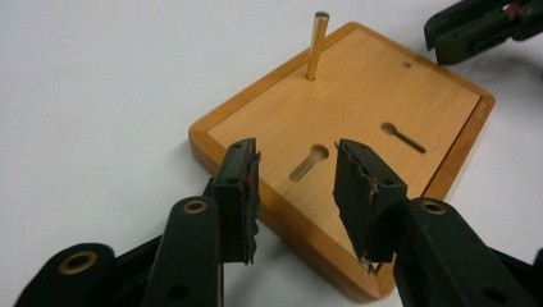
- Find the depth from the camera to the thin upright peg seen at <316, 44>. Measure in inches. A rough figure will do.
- 6 inches
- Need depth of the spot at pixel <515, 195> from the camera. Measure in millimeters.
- 170 millimeters
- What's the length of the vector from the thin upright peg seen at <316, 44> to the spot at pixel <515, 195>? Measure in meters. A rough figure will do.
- 0.15 meters
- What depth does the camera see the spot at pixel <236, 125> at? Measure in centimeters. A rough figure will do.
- 15 centimeters
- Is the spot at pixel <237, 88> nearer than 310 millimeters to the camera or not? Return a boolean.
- true
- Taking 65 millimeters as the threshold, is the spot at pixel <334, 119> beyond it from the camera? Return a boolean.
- true
